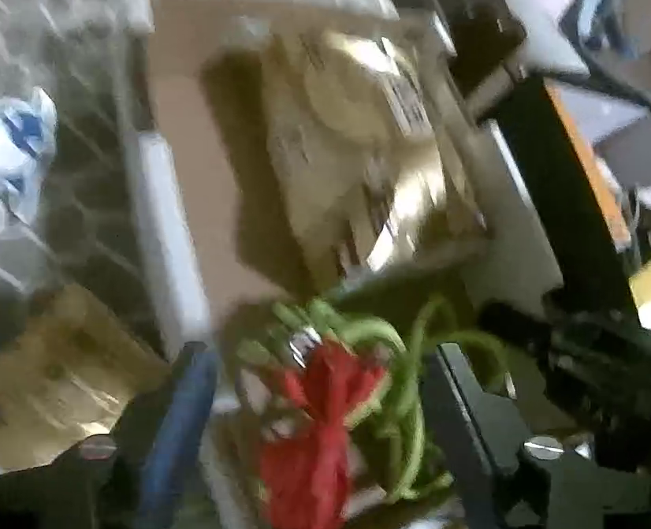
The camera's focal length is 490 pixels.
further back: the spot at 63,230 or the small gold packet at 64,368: spot at 63,230
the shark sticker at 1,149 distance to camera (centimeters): 17.3
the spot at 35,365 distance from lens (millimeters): 149
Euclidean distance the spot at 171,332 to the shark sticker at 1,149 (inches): 4.4
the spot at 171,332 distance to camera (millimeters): 171
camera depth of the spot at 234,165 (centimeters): 23.4
